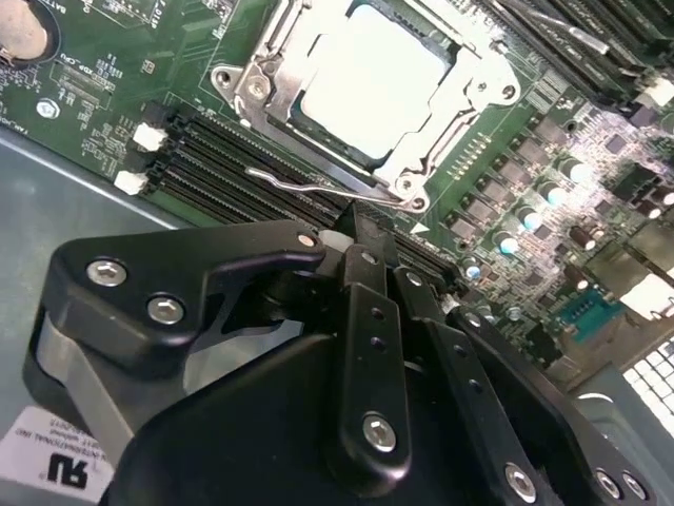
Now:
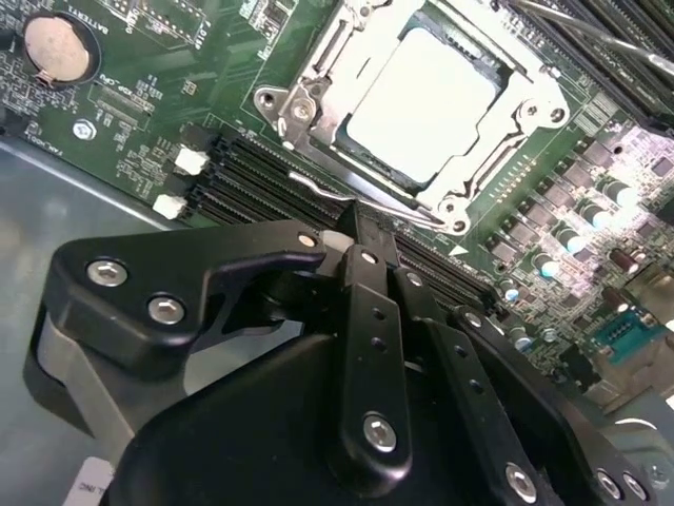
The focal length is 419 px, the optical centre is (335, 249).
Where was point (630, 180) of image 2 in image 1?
[585, 158]
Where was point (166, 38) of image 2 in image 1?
[123, 17]
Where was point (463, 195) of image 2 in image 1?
[420, 172]
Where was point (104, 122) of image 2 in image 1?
[67, 101]
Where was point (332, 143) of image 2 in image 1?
[288, 121]
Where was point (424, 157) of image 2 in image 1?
[379, 132]
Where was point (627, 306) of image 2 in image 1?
[587, 283]
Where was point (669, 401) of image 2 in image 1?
[626, 374]
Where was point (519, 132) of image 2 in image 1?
[471, 108]
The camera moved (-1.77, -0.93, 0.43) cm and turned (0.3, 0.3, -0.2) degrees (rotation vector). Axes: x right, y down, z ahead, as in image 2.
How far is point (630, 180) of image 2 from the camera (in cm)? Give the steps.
Same point in image 1: (585, 158)
Lens distortion: small
With the camera's turn undone = (585, 158) rotated by (-0.3, -0.3, 0.2) degrees = (582, 161)
Parallax in x = 582 − 630 = -48 px
Pixels from centre = 582 − 335 = 247 px
Depth = (focal length × move right − pixels from centre × move ahead) / parallax = (419 × (-1.77) − 247 × 0.43) / (-48) = (-741.63 − 106.21) / (-48) = -847.84 / (-48) = 17.7 cm
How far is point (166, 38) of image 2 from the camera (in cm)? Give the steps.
Same point in image 1: (123, 17)
Lens distortion: small
With the camera's turn undone = (123, 17) rotated by (-0.3, -0.3, 0.2) degrees = (122, 19)
Parallax in x = 122 − 166 = -44 px
Pixels from centre = 122 − 335 = -213 px
Depth = (focal length × move right − pixels from centre × move ahead) / parallax = (419 × (-1.77) − (-213) × 0.43) / (-44) = (-741.63 − (-91.59)) / (-44) = -650.04 / (-44) = 14.8 cm
